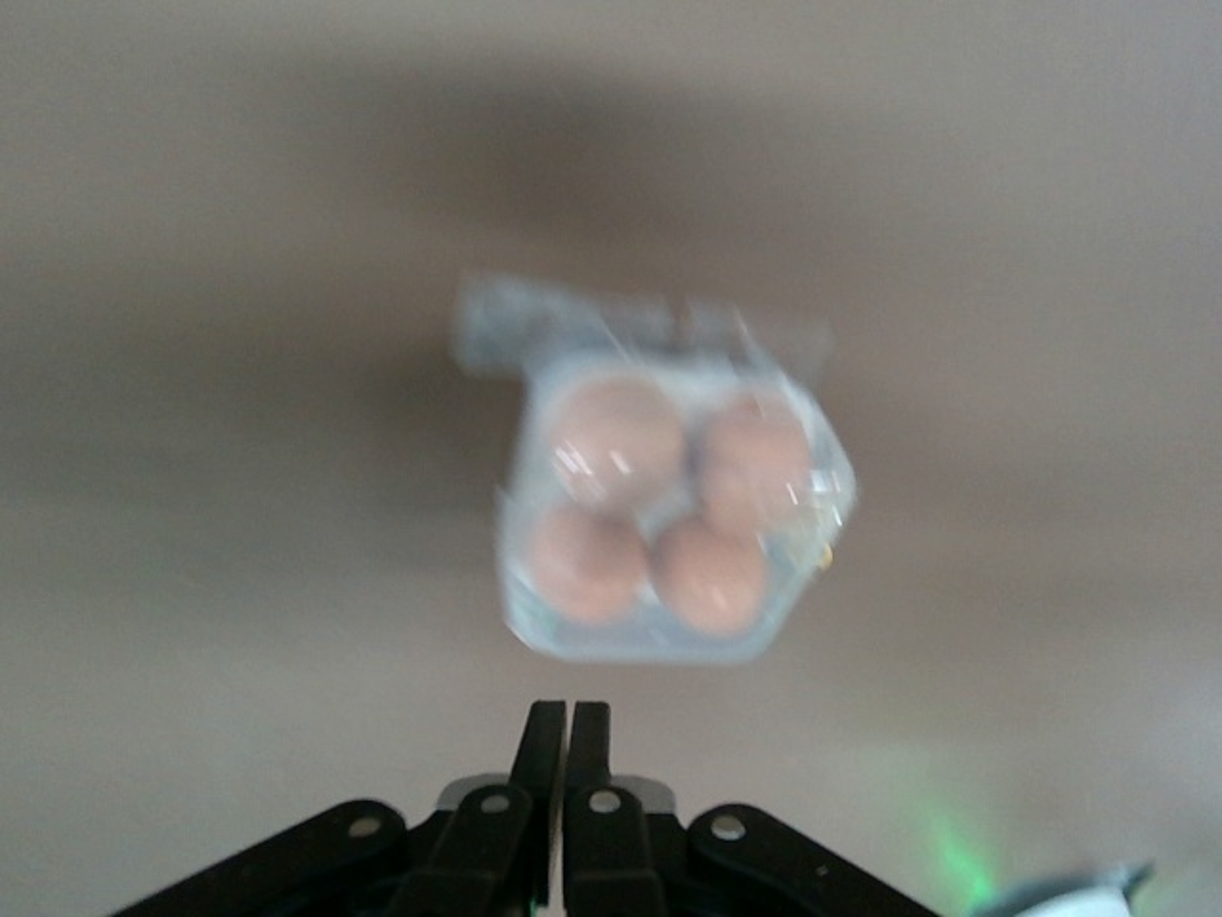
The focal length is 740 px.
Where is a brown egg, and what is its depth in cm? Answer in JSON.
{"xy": [711, 577], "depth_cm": 24.8}
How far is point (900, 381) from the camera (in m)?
0.297
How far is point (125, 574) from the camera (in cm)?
27.1
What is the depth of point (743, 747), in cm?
42.8
